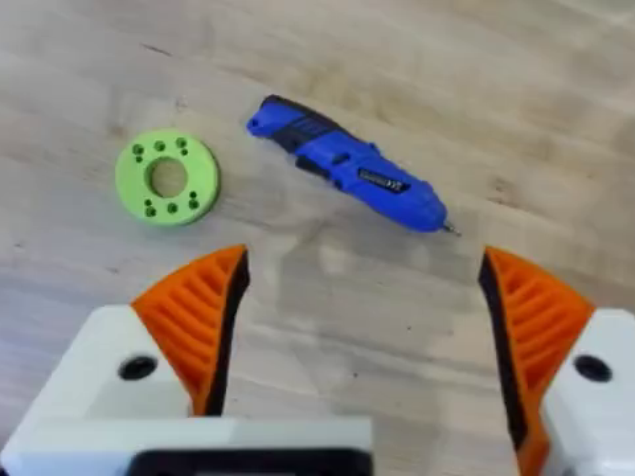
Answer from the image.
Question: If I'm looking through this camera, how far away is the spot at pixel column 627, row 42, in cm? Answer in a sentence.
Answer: The camera is separated from the spot at pixel column 627, row 42 by 50.4 centimetres.

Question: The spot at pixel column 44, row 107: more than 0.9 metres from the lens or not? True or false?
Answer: false

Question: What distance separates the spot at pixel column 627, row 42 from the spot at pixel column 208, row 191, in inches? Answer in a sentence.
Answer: The spot at pixel column 627, row 42 and the spot at pixel column 208, row 191 sit about 18.7 inches from each other.

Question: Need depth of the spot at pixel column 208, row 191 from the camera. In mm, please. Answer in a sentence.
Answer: In this image, the depth of the spot at pixel column 208, row 191 is roughly 454 millimetres.

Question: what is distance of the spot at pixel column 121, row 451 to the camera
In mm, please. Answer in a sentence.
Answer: Looking through the camera, the spot at pixel column 121, row 451 is about 109 millimetres away.

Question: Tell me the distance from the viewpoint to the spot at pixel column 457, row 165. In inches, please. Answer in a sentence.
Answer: Relative to the camera, the spot at pixel column 457, row 165 sits at a depth of 19.4 inches.

